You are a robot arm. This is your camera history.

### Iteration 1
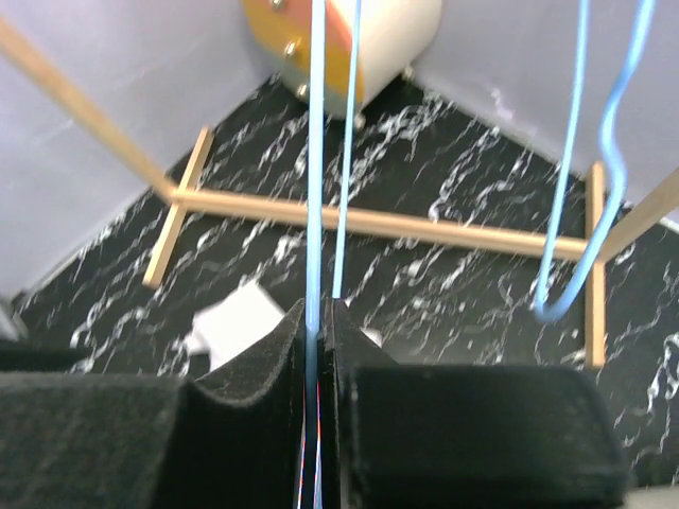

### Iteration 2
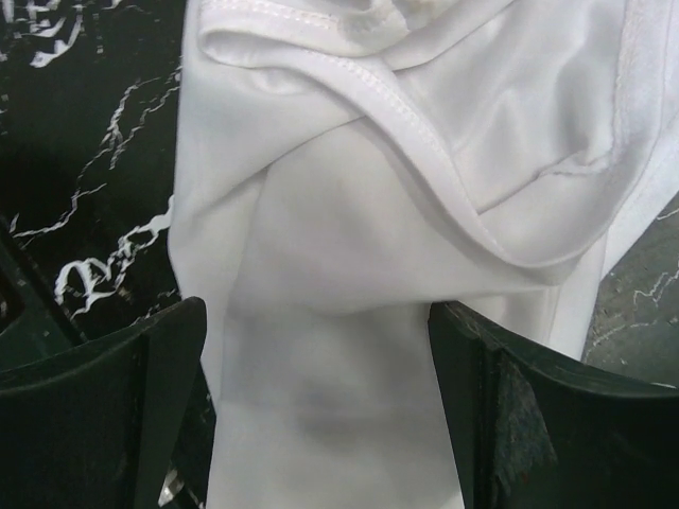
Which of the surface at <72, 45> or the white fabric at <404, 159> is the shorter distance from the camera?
the white fabric at <404, 159>
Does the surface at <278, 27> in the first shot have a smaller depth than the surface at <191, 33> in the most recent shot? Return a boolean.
false
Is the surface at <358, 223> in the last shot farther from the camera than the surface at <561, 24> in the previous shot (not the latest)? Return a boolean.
false
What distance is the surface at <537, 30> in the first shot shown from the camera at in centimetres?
49.2 cm
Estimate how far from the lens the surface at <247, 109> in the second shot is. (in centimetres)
15.4 cm
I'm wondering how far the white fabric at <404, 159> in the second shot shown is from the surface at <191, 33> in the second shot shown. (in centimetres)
10.3 cm
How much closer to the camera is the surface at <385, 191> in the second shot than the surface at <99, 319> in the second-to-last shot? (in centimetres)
46.2 cm
